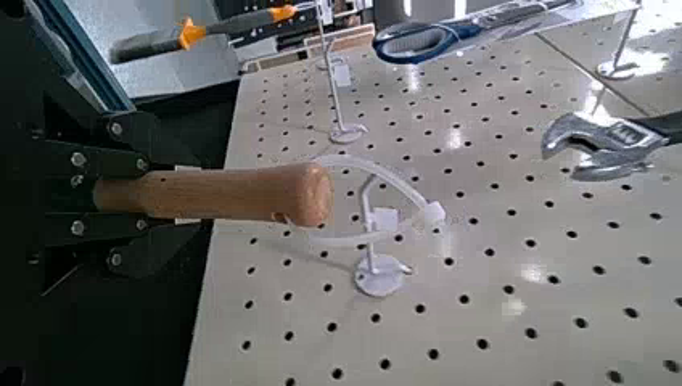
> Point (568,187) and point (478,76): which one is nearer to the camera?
point (568,187)
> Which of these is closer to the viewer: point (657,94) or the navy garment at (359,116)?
no navy garment in this image
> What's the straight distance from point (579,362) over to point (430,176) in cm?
17
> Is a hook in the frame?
yep
